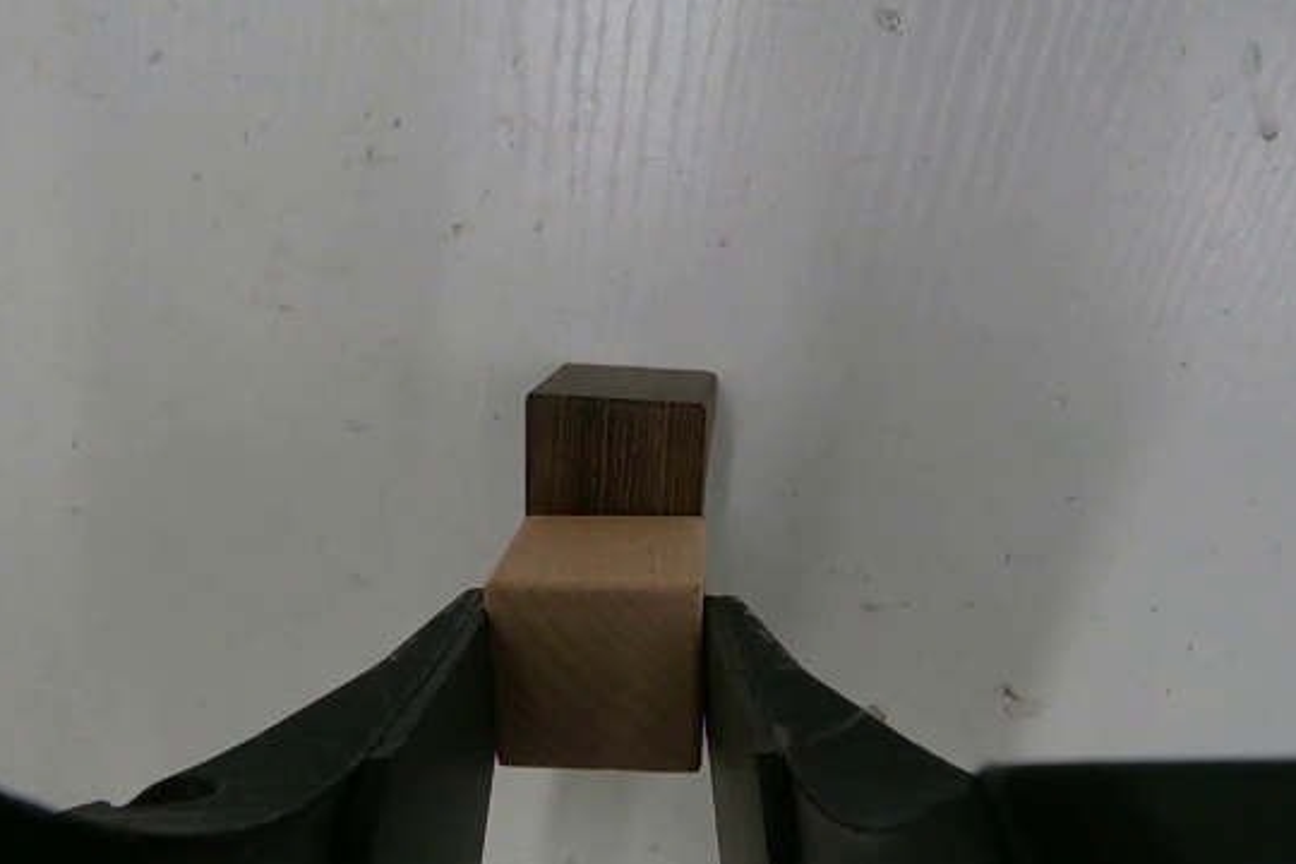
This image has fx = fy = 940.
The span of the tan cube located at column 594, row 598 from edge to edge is 29 mm.
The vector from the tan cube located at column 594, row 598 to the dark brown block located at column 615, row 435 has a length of 32 mm.
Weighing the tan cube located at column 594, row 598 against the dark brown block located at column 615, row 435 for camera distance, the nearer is the tan cube.
